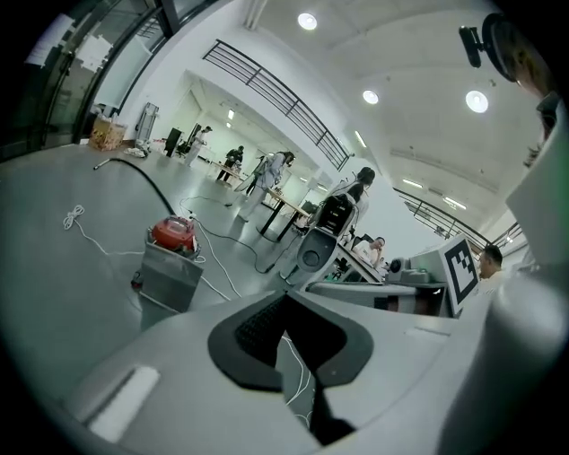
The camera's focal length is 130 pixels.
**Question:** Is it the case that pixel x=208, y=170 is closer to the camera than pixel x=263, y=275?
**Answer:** No.

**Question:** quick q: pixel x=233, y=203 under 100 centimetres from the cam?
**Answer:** No.

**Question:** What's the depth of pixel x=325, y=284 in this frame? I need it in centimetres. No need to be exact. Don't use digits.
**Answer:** Twelve centimetres.

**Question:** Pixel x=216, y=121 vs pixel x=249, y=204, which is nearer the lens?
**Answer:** Pixel x=249, y=204.

